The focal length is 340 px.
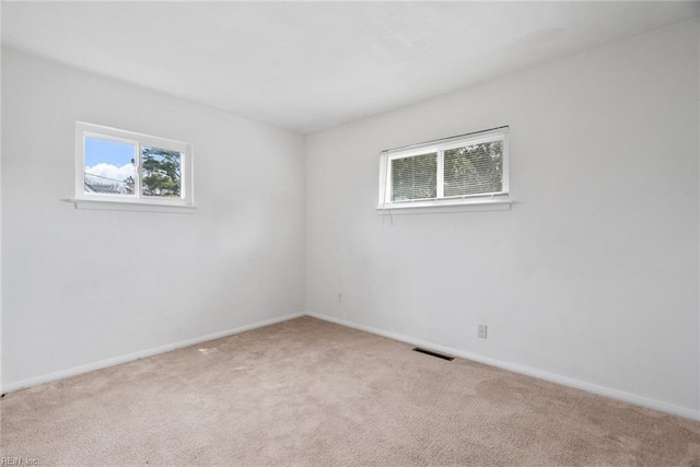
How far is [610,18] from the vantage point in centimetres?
211

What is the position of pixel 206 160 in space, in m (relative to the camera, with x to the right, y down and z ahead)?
(-1.52, -0.77, 3.56)

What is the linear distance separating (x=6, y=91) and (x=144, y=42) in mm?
1079

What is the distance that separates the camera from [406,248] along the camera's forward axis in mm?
3535

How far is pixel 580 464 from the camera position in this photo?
1.69 metres

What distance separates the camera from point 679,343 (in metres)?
2.15

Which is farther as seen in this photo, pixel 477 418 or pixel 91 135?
pixel 91 135

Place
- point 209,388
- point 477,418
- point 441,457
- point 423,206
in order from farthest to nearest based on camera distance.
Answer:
point 423,206
point 209,388
point 477,418
point 441,457

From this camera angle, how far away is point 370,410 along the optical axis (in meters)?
2.18

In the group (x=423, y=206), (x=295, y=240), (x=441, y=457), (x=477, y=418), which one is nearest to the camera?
(x=441, y=457)

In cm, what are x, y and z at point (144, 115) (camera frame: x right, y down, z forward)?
(-188, -108, 310)

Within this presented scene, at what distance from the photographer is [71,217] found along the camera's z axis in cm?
269

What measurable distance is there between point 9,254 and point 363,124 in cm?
334

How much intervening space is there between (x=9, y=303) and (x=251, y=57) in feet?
8.22

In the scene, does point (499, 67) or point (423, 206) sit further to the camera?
point (423, 206)

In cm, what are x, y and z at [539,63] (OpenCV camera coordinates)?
(151, -135, 268)

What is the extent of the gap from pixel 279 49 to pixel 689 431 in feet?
11.6

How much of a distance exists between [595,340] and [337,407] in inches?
75.2

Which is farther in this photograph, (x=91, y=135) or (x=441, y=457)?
(x=91, y=135)

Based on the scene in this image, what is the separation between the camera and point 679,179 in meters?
2.14

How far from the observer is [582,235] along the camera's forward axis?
249cm

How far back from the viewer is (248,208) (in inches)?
156

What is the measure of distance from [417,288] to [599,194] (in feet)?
5.66
